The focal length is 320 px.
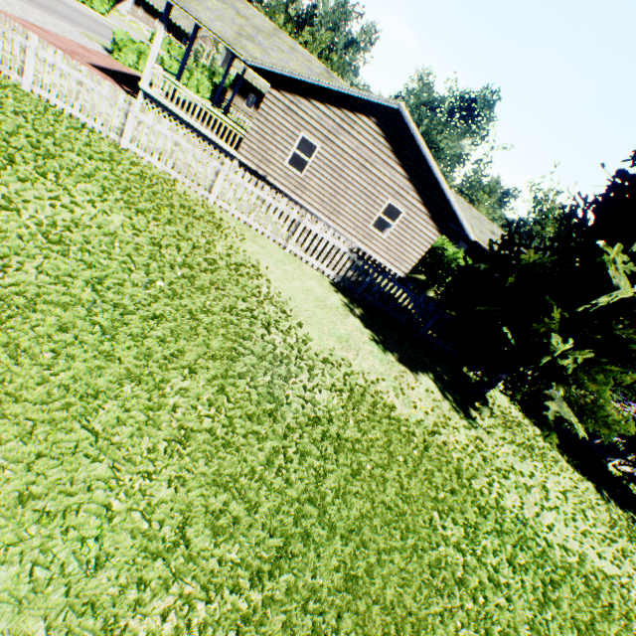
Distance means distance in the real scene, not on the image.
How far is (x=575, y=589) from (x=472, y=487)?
2001mm

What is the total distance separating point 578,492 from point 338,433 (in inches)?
325

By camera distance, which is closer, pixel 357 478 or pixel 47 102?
pixel 357 478

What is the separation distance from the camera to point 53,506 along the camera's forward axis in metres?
2.26

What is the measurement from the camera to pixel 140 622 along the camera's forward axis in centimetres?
209

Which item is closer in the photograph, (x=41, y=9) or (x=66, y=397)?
(x=66, y=397)

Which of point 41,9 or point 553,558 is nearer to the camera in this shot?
point 553,558

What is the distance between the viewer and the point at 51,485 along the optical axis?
7.57 feet

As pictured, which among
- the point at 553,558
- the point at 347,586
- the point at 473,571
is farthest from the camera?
the point at 553,558

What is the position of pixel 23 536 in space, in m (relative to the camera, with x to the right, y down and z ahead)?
(-1.89, 1.40, 2.04)

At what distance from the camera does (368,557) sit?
3.32 meters

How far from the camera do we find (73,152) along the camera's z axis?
6238 millimetres

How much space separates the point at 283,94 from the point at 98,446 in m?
15.5

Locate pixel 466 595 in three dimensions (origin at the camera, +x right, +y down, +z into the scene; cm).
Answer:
(175, 327, 374)

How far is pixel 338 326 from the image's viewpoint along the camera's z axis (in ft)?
24.3

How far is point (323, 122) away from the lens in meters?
14.1

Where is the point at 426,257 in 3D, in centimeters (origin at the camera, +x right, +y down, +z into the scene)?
(707, -391, 2066)

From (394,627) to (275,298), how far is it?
515 centimetres

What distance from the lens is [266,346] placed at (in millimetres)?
5141

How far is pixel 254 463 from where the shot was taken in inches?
132

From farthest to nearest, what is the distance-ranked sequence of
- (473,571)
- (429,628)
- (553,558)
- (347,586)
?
1. (553,558)
2. (473,571)
3. (429,628)
4. (347,586)

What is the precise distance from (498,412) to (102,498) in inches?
394

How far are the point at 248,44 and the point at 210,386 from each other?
53.5 ft
